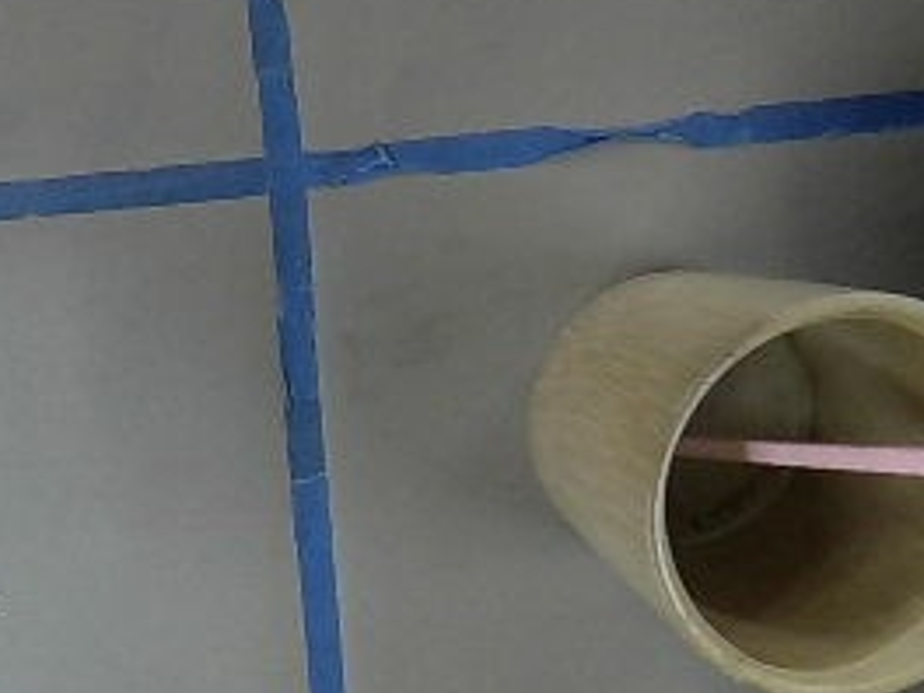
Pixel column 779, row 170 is 0 centimetres above the work surface.
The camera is 44 centimetres above the work surface.
